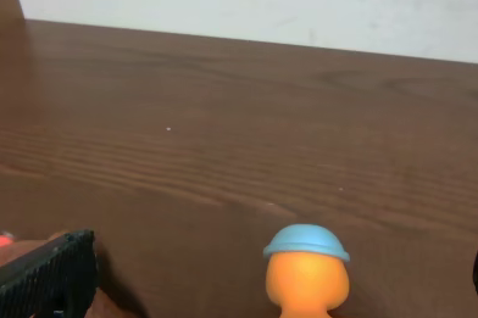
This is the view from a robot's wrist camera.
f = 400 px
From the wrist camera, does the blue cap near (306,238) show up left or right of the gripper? right
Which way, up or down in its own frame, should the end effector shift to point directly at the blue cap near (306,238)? down
